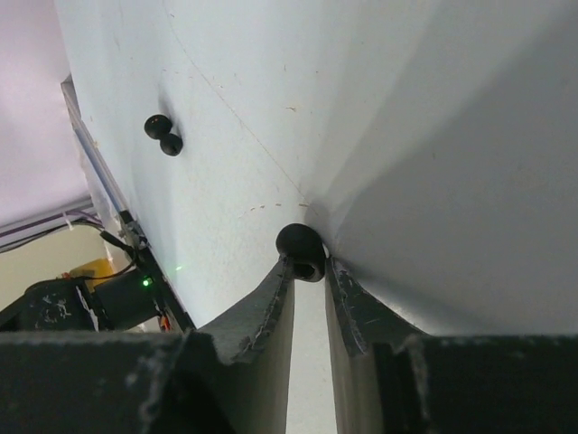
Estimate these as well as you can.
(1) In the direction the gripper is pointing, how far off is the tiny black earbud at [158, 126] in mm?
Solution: 107
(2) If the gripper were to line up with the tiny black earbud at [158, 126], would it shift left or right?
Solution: left
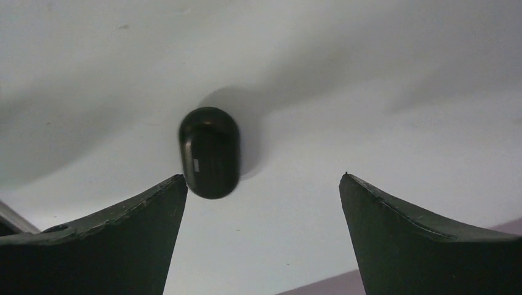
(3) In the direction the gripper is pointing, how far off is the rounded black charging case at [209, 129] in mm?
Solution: 32
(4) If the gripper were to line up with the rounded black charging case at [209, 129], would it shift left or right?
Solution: left
